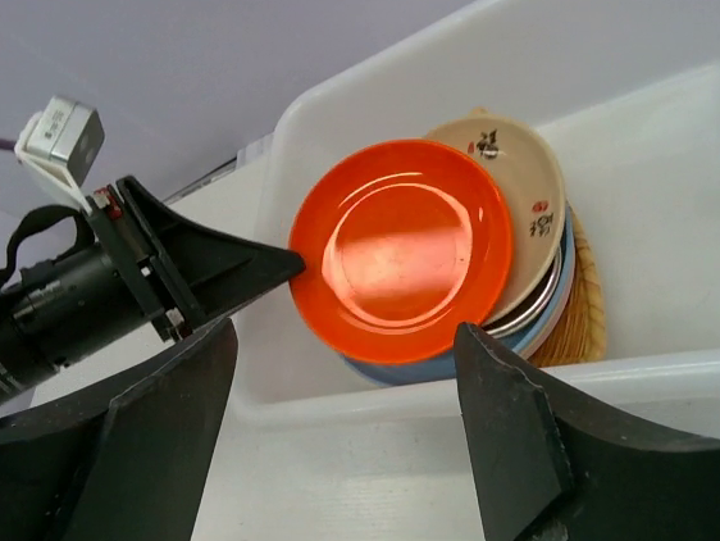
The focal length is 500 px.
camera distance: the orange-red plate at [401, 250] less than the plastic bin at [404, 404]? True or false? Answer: false
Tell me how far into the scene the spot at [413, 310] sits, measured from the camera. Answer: 0.311 m
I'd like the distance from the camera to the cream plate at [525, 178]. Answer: 0.311 m
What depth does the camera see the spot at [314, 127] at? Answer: 0.473 m
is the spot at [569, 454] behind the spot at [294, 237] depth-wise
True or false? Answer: false
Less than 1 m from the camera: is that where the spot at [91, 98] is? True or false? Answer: true
